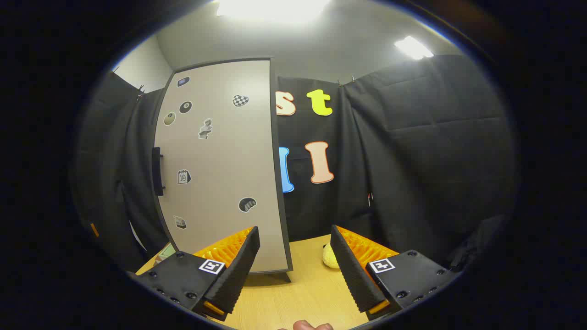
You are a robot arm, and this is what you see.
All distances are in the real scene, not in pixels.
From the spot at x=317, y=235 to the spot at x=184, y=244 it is 996 millimetres.
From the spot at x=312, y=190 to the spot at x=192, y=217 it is 899 millimetres.
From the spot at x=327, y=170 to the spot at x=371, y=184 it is 362 millimetres.
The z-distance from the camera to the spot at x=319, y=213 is 1074 millimetres.
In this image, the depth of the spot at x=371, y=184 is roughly 818 millimetres.
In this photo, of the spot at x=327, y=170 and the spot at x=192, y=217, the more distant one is the spot at x=327, y=170.
